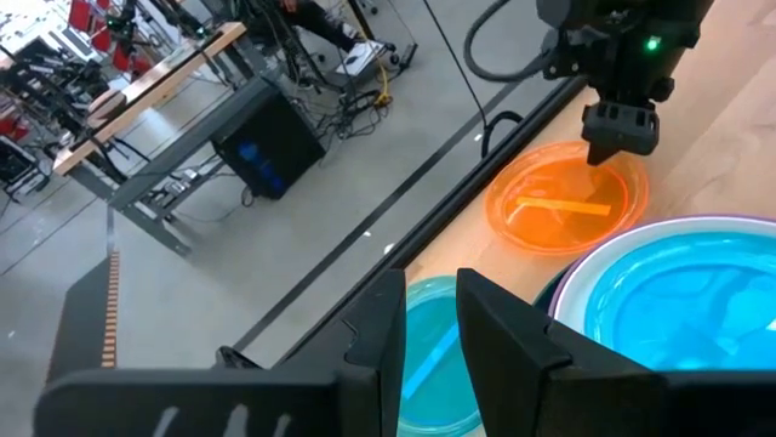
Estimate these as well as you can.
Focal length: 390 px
which direction should the robot hand go, and how much, to face the translucent blue plate at (680, 311) straight on
=> right: 18.8 cm and down: 9.3 cm
please estimate depth for the translucent blue plate at (680, 311)
=> 26.7 cm
Along the tool's pointing axis, how far past the tip is the orange plate at (561, 202)?
=> 30.6 cm
What's the horizontal offset of the orange plate at (561, 202) from the tool tip in this view?
=> right: 17.2 cm
